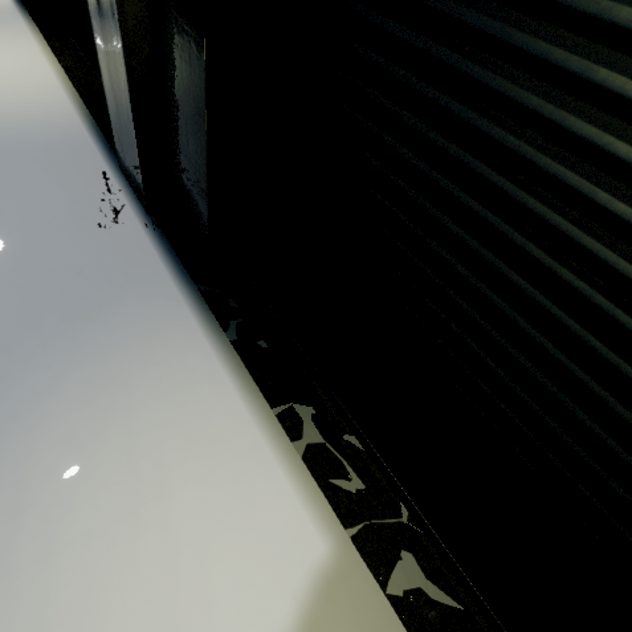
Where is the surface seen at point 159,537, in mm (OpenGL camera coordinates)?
(-920, -1284, -2435)

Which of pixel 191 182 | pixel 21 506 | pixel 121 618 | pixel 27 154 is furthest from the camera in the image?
pixel 27 154

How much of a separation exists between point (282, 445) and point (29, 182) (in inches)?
151

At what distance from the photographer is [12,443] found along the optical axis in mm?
2591

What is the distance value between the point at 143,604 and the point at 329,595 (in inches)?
39.5

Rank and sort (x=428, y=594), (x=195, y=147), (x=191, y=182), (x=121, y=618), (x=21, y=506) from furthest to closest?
1. (x=191, y=182)
2. (x=195, y=147)
3. (x=428, y=594)
4. (x=21, y=506)
5. (x=121, y=618)

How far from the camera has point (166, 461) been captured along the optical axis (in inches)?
107

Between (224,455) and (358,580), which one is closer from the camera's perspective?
(358,580)

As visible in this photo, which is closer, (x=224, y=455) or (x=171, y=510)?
(x=171, y=510)

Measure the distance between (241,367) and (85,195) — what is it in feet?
8.70

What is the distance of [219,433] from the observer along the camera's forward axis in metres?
2.89

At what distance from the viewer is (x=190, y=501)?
2.58 metres

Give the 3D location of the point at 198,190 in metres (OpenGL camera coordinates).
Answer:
(-0.97, 1.02, -3.34)

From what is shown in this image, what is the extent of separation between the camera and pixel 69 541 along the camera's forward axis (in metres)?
2.32

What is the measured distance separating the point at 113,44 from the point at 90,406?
2830 millimetres

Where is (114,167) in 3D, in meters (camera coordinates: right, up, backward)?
(-2.31, 1.69, -4.64)

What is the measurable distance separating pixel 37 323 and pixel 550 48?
3532mm

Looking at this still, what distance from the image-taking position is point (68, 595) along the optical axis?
2171mm

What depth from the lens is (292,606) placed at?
2.36 m

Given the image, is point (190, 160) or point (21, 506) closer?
point (21, 506)

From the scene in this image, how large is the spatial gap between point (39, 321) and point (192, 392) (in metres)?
1.37

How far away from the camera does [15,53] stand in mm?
6095

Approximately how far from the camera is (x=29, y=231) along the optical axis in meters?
3.78
